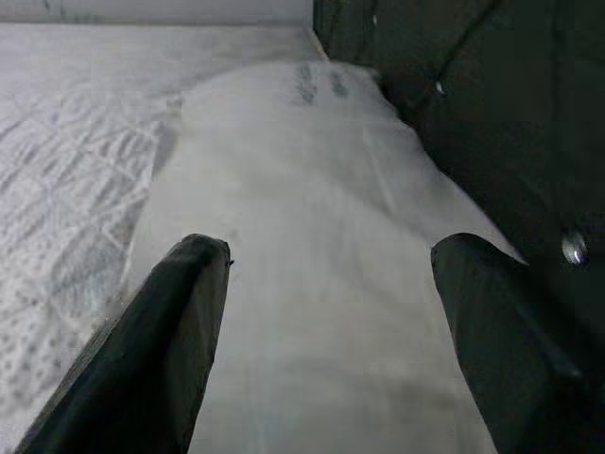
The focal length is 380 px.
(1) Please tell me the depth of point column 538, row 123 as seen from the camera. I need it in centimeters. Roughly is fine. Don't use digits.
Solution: Twenty-nine centimetres.
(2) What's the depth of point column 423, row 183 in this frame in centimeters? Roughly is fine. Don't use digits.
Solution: Thirty-two centimetres.
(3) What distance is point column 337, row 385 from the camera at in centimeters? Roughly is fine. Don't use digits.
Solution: Twenty-one centimetres.
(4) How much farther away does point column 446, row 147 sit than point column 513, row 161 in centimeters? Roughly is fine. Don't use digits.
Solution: Eleven centimetres.
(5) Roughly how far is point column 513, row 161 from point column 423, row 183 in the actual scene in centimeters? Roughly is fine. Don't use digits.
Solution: Eight centimetres.
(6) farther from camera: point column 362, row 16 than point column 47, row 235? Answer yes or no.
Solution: Yes.
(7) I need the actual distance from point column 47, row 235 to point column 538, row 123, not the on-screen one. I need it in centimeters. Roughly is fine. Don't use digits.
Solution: Fifty-five centimetres.
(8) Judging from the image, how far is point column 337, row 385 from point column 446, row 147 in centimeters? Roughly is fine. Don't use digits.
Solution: Thirty-one centimetres.
